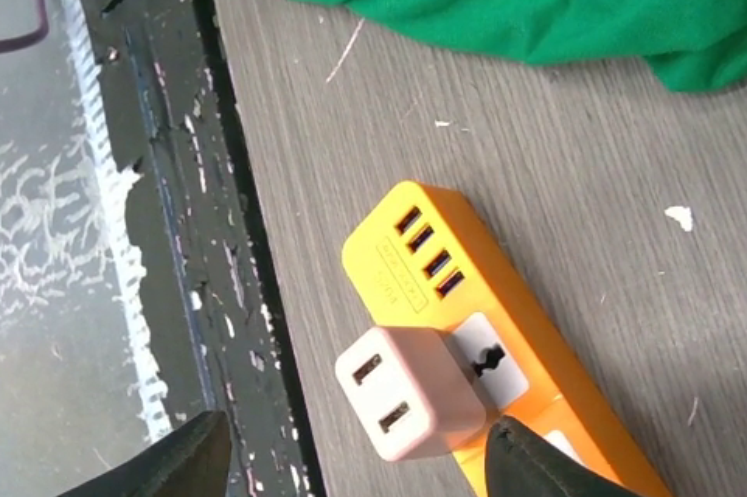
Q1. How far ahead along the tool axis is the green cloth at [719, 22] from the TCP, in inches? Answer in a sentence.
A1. Counting only the direction the gripper points, the green cloth at [719, 22] is ahead of the jaw tips by 4.1 inches.

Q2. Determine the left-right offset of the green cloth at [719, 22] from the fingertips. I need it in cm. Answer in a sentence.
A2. Compared with the fingertips, the green cloth at [719, 22] sits off to the side by 10.0 centimetres to the right.

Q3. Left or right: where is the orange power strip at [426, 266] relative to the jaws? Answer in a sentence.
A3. The orange power strip at [426, 266] lies to the gripper's right.

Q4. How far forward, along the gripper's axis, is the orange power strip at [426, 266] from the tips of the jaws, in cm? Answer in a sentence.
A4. Ignoring sideways offset, the orange power strip at [426, 266] is ahead of the fingertips along the tool axis by 10.3 centimetres.

